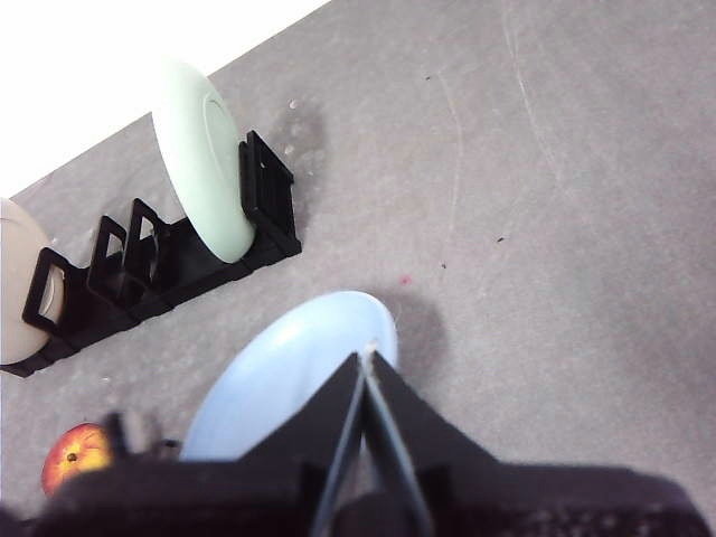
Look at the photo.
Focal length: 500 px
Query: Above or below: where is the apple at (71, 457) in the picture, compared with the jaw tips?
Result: In the picture, the apple at (71, 457) is below the jaw tips.
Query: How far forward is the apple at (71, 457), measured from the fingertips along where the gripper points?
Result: 23.0cm forward.
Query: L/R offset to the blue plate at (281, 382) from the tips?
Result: My estimate is 6.8cm to the left.
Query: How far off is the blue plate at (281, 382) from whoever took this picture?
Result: Roughly 40.4cm.
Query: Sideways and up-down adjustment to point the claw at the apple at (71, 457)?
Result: Approximately 25.2cm to the left and 23.6cm down.
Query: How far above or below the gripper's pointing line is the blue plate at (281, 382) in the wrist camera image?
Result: You need 16.0cm down.
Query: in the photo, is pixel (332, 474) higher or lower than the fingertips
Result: Pixel (332, 474) is lower in the photo.
